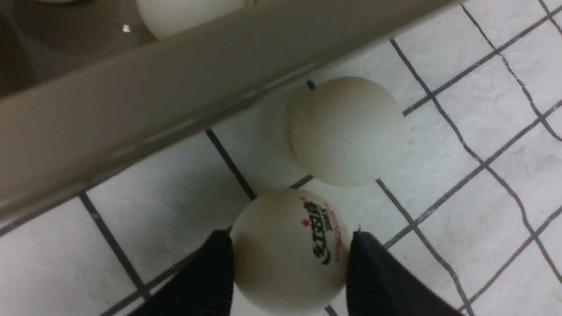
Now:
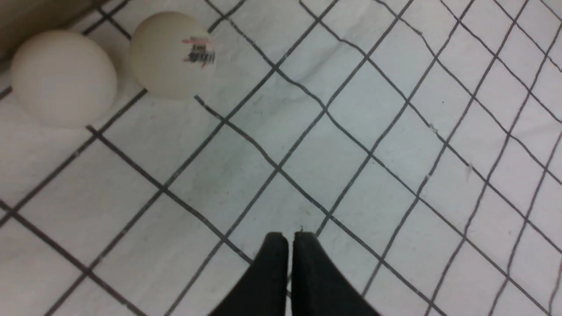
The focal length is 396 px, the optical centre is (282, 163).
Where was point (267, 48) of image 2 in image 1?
[536, 94]
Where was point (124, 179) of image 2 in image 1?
[376, 203]
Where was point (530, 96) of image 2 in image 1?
out of view
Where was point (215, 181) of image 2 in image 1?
[467, 232]
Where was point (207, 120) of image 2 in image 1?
[464, 160]
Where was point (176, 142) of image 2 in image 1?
[432, 176]
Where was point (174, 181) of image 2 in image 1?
[425, 220]
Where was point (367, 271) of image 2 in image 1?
out of view
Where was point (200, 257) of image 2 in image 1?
out of view
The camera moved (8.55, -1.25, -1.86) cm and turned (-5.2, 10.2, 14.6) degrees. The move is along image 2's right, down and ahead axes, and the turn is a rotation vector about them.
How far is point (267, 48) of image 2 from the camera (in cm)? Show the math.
In image 1: (536, 94)
Lens distortion: small
Without the rotation = (536, 94) rotated by (5.2, -10.2, -14.6) degrees = (424, 14)
Disparity in x = 424 − 267 = 157 px
Pixels from centre = 424 − 282 = 142 px
Depth = (focal length × move right − pixels from centre × move ahead) / disparity = (396 × 8.55 − 142 × (-1.86)) / 157 = (3385.8 − (-264.12)) / 157 = 3649.92 / 157 = 23.2 cm
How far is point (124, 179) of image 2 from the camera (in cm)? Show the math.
In image 1: (376, 203)
Lens distortion: small
Without the rotation = (376, 203) rotated by (5.2, -10.2, -14.6) degrees = (307, 151)
Disparity in x = 307 − 124 = 183 px
Pixels from centre = 307 − 282 = 25 px
Depth = (focal length × move right − pixels from centre × move ahead) / disparity = (396 × 8.55 − 25 × (-1.86)) / 183 = (3385.8 − (-46.5)) / 183 = 3432.3 / 183 = 18.8 cm
